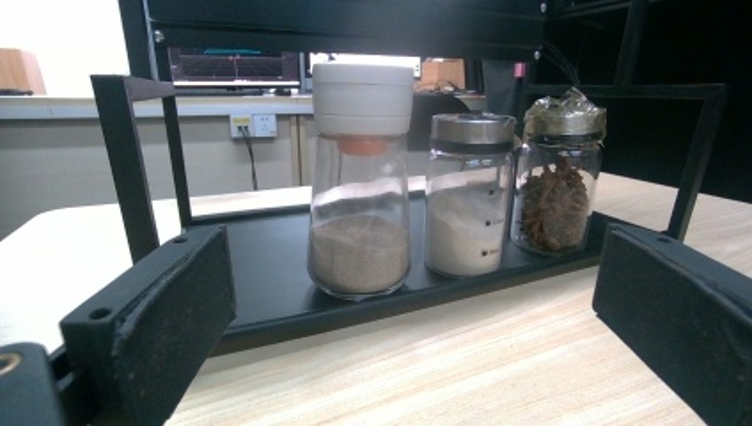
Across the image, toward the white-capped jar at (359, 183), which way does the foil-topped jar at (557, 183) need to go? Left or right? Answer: left
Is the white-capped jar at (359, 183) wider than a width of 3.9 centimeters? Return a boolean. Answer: true
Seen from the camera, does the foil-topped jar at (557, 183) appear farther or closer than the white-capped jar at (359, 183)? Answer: farther
